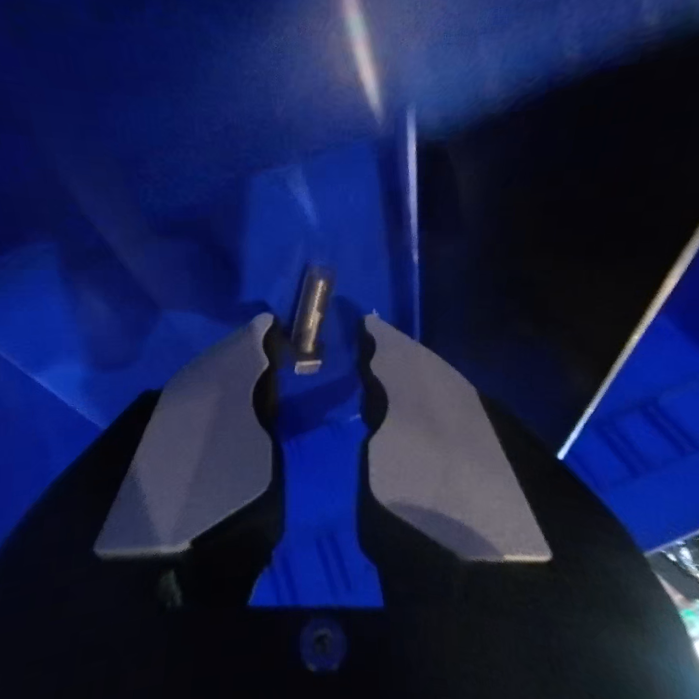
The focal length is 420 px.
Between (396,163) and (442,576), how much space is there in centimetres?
10.3

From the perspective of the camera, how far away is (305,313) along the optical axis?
14.0 cm

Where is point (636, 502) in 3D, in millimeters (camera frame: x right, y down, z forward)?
(119, 64, 187)

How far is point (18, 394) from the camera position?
4.74 inches

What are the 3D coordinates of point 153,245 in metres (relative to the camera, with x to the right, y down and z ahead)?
(-0.054, -0.028, 0.110)

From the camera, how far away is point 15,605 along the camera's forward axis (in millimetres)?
53

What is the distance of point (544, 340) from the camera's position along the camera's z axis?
92mm

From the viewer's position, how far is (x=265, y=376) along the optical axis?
9.9cm

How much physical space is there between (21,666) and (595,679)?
0.067 m

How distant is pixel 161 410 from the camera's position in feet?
0.283

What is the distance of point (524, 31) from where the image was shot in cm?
9.8

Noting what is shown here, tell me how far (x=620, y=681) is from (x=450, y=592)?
0.020 meters

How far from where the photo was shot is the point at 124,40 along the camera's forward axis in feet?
0.255

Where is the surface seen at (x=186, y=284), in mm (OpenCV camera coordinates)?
(-50, -20, 123)

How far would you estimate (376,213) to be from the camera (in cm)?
13.0
